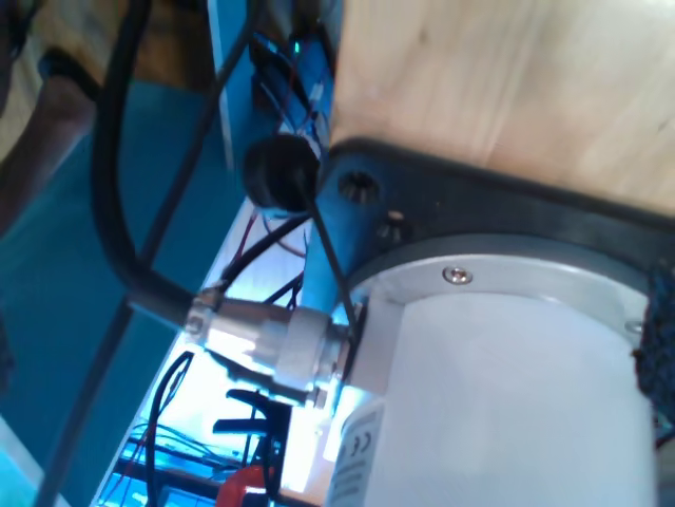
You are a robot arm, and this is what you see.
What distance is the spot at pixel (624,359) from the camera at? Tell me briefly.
Its depth is about 182 millimeters.
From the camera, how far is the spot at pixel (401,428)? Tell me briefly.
I'd estimate 187 millimeters.
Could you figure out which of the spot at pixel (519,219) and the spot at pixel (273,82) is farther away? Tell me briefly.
The spot at pixel (273,82) is further.
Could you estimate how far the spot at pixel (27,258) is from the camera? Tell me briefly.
The depth is 999 millimeters.
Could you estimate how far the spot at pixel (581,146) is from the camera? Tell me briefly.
It's 156 millimeters away.
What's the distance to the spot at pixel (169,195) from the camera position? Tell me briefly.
It's 278 millimeters away.
